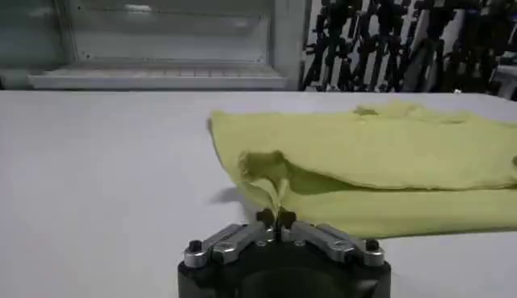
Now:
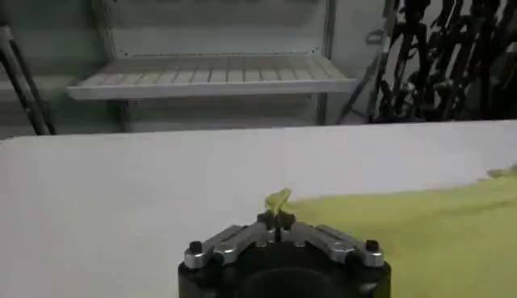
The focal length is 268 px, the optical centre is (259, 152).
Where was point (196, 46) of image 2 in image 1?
[155, 52]
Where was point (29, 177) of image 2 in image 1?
out of view
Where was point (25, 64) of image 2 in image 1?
out of view
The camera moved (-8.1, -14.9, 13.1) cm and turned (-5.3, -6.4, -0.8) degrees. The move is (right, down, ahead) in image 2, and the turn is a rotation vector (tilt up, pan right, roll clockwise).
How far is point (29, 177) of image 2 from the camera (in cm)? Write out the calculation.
Same point in image 1: out of view, so can't triangulate
Depth ≈ 32.4 cm
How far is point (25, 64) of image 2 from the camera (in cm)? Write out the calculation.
Same point in image 1: out of view, so can't triangulate
Depth ≈ 66.9 cm
